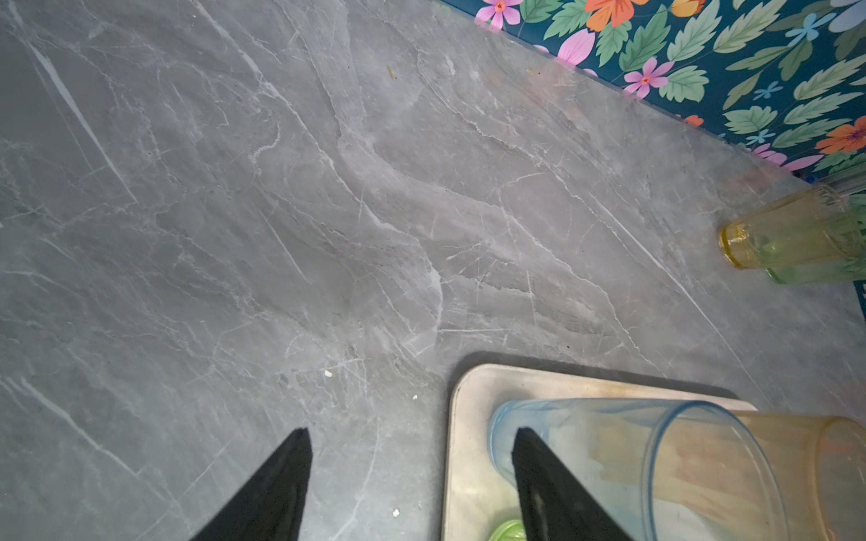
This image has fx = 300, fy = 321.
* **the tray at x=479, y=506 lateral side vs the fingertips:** Right.
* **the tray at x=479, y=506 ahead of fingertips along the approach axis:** 0.072 m.
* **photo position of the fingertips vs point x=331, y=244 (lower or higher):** Lower.
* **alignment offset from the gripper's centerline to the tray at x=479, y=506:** 0.051 m to the right; 0.167 m down.
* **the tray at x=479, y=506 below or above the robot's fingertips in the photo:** Below.
